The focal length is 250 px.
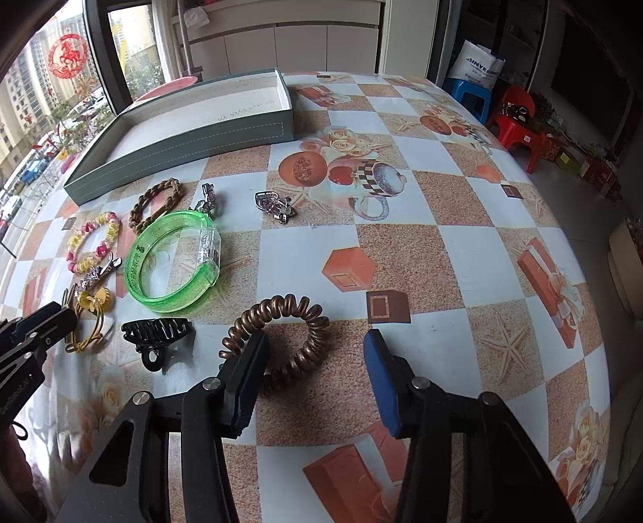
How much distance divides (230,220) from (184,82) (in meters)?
1.226

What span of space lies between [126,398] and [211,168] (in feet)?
0.666

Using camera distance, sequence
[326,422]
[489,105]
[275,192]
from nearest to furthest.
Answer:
[326,422] < [275,192] < [489,105]

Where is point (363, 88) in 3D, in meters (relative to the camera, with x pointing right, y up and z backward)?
(0.080, 0.303, -0.315)

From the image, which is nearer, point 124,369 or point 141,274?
point 124,369

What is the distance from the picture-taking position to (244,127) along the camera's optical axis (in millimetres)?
195

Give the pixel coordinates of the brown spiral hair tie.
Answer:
(281, 334)

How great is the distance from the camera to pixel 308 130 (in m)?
0.233

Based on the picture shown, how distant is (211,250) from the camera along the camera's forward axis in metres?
0.141

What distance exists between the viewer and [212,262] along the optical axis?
5.47 inches

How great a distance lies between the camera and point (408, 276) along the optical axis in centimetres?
14.6

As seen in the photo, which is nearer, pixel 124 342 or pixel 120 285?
pixel 124 342

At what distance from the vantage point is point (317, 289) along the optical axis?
0.142 metres

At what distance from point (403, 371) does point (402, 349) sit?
42mm

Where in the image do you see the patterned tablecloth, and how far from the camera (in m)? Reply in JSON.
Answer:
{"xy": [462, 241], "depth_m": 0.160}

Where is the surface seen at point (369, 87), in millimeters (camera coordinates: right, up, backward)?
(89, 308, -317)

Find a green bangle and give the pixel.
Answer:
(173, 261)

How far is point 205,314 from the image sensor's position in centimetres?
13.4

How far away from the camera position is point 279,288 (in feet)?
0.468

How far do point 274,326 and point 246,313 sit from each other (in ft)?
0.058
